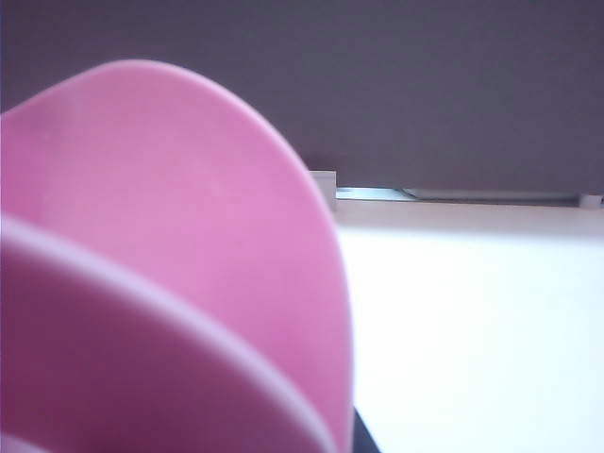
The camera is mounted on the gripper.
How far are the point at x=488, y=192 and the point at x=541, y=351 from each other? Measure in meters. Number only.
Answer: 0.316
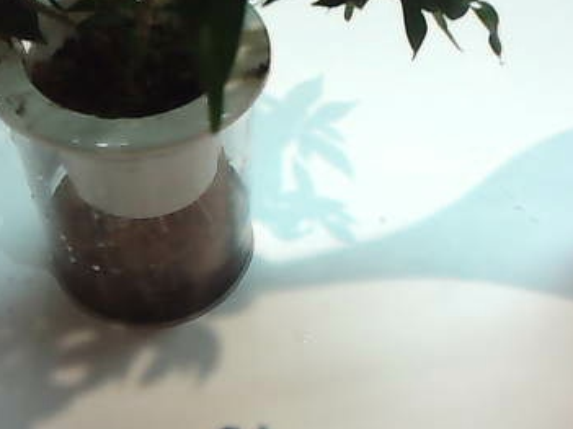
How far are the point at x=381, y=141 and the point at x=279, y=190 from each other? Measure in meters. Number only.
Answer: 0.075
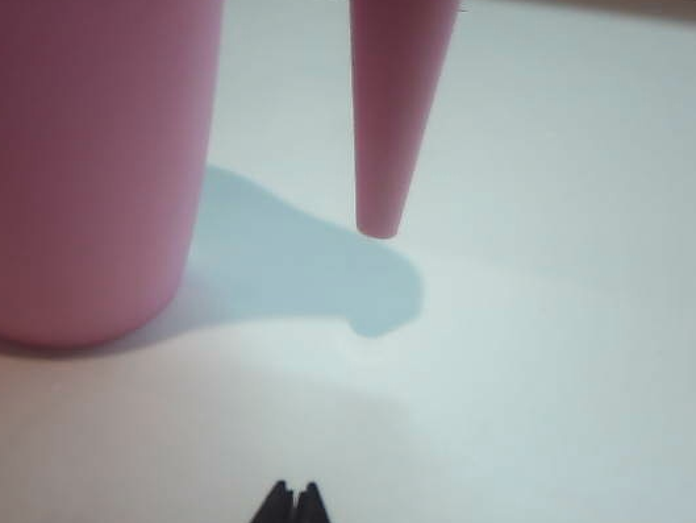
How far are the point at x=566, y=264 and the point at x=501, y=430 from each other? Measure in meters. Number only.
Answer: 0.096
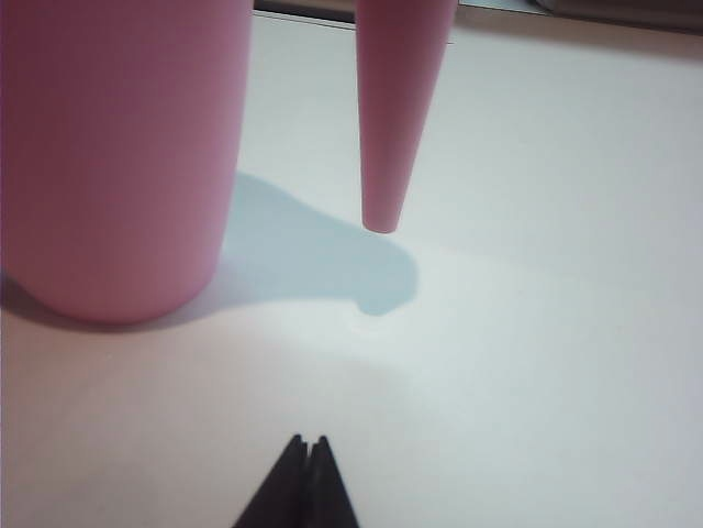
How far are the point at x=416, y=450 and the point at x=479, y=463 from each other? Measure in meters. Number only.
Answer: 0.021
